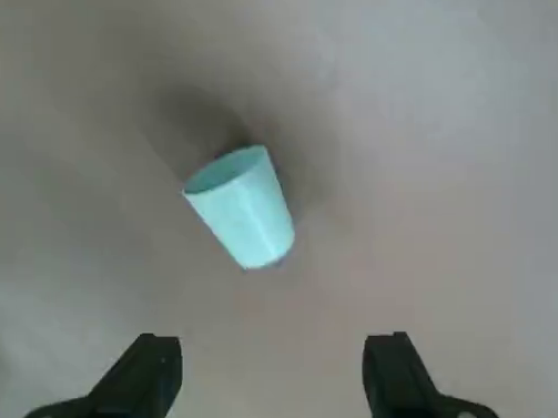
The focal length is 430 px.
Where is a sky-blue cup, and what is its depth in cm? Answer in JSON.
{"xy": [234, 192], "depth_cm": 31.8}
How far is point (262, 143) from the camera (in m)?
0.376
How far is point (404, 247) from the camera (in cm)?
40.4
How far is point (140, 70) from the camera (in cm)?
36.0
